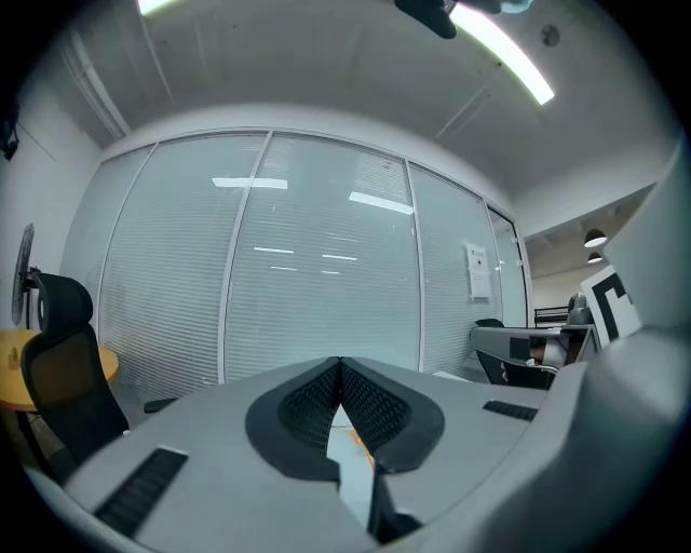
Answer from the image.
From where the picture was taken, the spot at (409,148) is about 127.0 centimetres away.
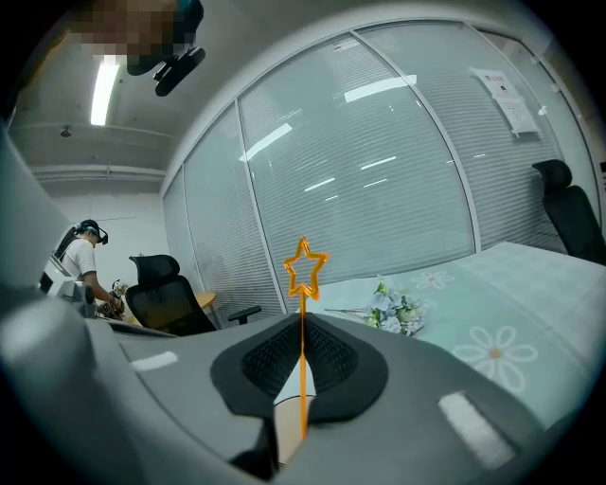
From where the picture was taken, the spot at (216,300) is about 135.6 centimetres away.
